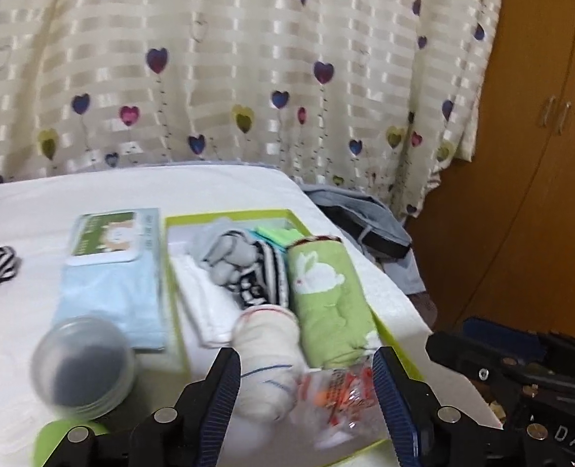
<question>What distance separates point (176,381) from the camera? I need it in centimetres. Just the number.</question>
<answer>20</answer>
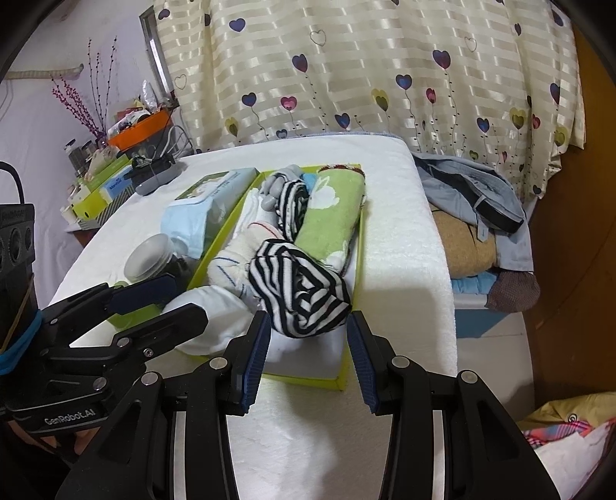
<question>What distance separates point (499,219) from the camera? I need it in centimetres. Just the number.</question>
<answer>39</answer>
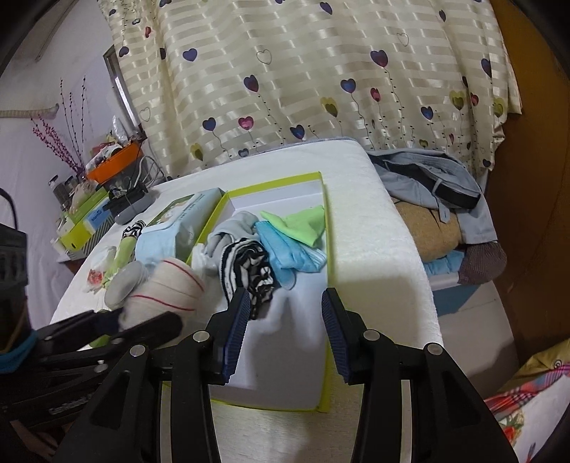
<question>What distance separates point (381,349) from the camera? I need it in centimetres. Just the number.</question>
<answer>7</answer>
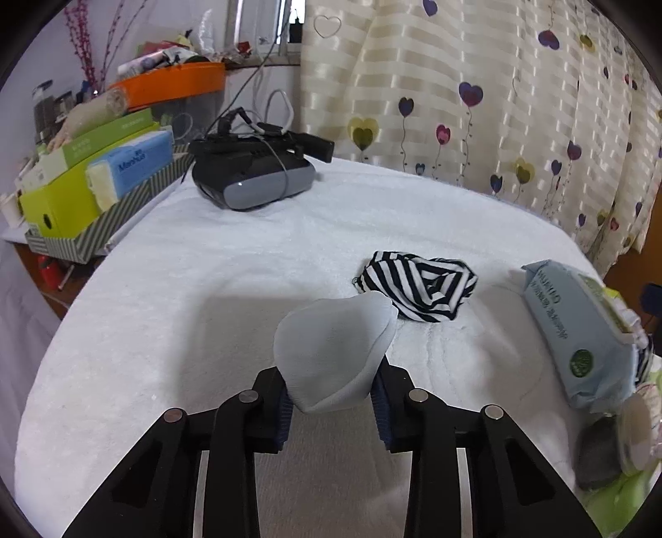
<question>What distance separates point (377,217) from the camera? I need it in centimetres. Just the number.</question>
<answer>28</answer>
